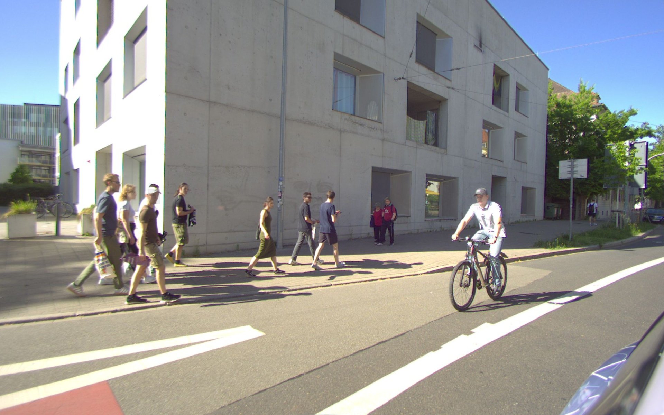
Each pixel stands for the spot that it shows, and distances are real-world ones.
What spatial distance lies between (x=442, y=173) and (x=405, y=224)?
3.79m

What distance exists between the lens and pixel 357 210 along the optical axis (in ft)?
41.8

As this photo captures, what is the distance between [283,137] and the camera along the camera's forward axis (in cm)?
1001

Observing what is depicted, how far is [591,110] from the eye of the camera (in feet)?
104

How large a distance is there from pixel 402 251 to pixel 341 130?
181 inches

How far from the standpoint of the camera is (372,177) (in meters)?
13.4

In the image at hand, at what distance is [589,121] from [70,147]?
39.7 metres

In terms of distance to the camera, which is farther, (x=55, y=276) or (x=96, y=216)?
(x=55, y=276)

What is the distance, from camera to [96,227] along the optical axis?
5.28 metres

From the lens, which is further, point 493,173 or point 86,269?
point 493,173

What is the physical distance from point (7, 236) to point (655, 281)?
50.9ft

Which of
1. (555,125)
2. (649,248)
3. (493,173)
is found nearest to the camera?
(649,248)

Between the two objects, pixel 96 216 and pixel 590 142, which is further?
pixel 590 142

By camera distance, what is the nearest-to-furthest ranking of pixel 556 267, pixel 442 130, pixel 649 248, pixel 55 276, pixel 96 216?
pixel 96 216 → pixel 55 276 → pixel 556 267 → pixel 649 248 → pixel 442 130

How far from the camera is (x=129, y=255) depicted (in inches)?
195

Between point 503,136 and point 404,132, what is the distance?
437 inches

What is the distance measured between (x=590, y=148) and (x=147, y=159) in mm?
32917

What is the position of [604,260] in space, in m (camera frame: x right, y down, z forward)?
(8.03, 1.60, 9.95)

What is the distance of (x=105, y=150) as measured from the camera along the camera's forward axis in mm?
14579

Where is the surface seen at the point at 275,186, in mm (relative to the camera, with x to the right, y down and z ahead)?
(-1549, -483, 10301)

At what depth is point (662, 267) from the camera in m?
8.75

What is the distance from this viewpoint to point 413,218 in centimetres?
1522

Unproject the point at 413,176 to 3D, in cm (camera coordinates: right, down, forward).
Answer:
(381, -115, 1520)
